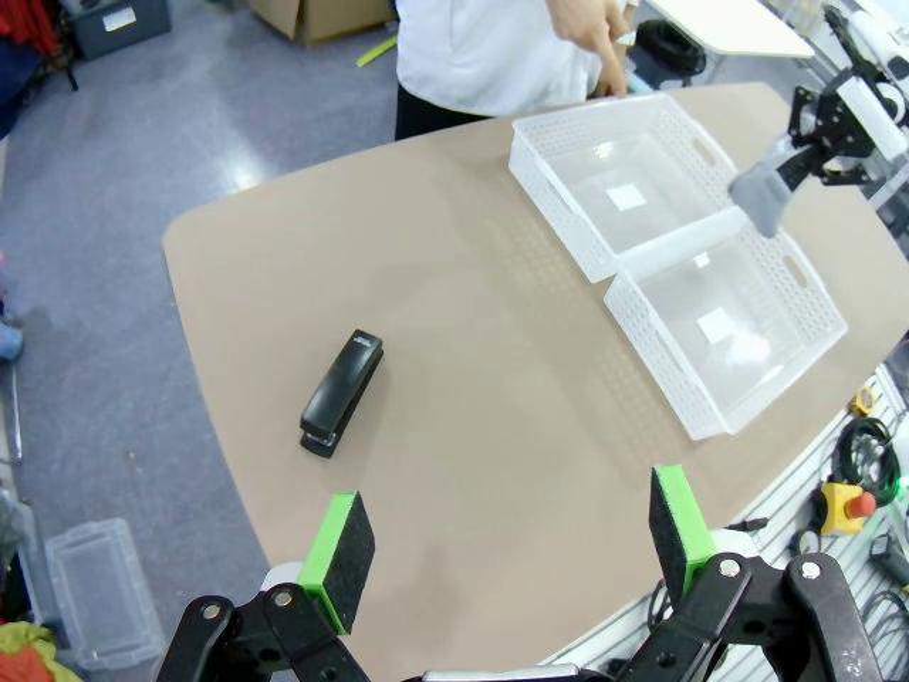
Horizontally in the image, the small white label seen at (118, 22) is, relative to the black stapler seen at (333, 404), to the left.
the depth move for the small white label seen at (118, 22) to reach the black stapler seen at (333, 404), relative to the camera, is closer
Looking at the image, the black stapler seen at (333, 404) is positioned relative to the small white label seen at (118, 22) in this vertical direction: down.
